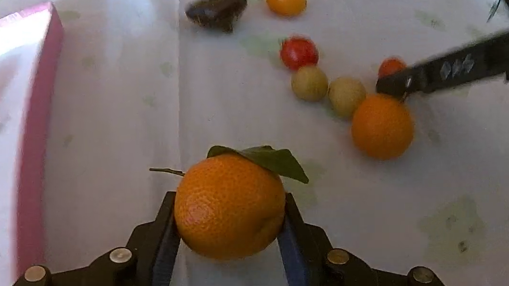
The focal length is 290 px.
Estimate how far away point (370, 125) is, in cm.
14.9
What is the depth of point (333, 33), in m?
0.25
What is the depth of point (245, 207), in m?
0.09
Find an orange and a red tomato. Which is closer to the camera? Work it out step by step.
Orange: pixel (228, 202), depth ≈ 8.7 cm
Red tomato: pixel (297, 52), depth ≈ 19.9 cm
Compare the depths: 8.7 < 19.9
Answer: orange
